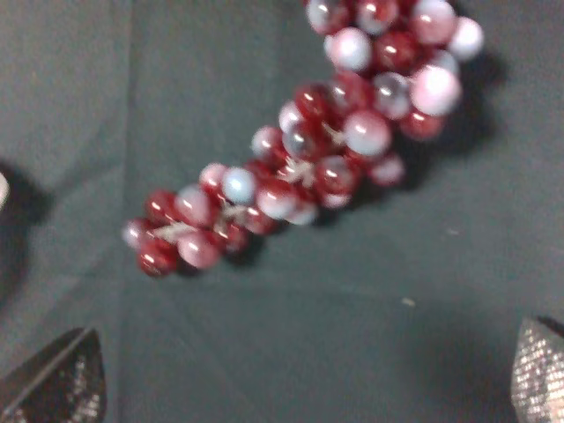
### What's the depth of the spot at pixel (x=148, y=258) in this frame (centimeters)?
That's 26.9 cm.

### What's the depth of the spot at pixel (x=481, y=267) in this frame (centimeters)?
That's 28.4 cm.

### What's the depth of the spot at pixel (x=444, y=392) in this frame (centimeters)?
That's 28.9 cm.

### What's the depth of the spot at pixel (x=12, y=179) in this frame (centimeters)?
That's 30.6 cm.

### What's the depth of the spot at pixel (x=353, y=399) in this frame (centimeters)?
That's 29.3 cm.

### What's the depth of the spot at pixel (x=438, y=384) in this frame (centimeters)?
That's 28.9 cm.

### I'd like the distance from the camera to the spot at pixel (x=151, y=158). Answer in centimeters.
Roughly 29.9 cm.

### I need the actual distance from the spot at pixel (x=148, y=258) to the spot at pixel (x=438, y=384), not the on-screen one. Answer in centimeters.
The distance is about 16.6 cm.

